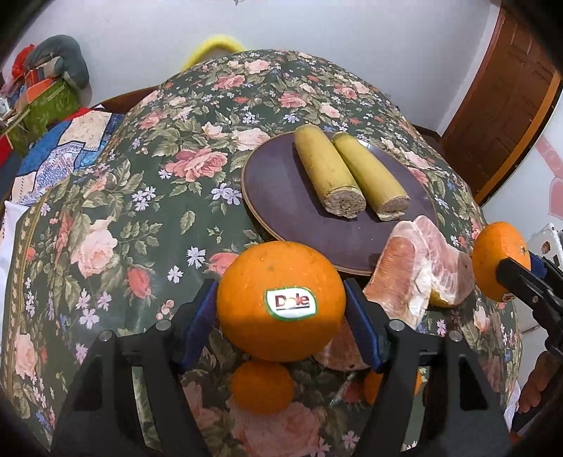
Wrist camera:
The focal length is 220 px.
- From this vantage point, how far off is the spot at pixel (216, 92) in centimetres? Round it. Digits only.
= 33
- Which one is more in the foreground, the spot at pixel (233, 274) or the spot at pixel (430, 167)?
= spot at pixel (233, 274)
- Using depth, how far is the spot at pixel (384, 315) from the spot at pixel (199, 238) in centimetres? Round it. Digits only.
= 12
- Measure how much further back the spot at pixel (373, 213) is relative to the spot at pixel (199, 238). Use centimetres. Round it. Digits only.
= 4
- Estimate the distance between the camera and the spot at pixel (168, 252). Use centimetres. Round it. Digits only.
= 13
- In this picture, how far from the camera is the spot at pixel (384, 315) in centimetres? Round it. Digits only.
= 8
